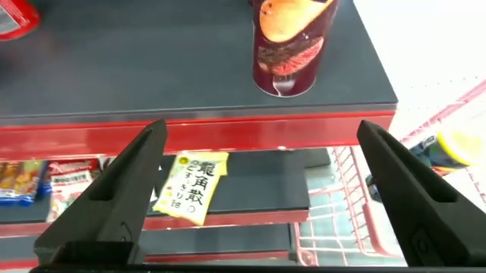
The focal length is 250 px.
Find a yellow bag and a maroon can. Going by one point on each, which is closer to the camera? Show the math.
Yellow bag: at (190, 186), depth ≈ 61.6 cm
Maroon can: at (292, 45), depth ≈ 19.2 cm
Depths: 19.2 < 61.6
Closer to the camera: maroon can
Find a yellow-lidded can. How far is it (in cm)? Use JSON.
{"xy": [463, 144], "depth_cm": 34.1}
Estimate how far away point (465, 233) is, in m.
0.065
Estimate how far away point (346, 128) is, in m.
0.249
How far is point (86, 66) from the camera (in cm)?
28.5
